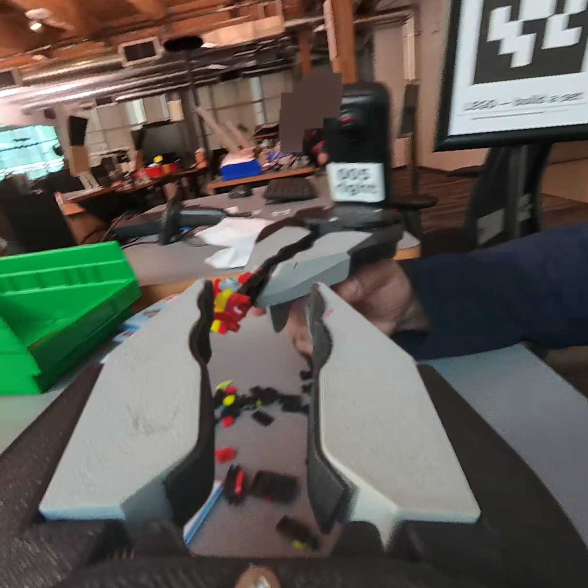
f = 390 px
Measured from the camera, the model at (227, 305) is 153 millimeters away.
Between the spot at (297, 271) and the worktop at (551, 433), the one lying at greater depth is the worktop at (551, 433).
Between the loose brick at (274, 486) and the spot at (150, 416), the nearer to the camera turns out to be the spot at (150, 416).
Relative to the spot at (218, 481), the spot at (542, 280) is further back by 109 millimeters.
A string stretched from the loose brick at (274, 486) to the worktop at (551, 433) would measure 167 millimeters.
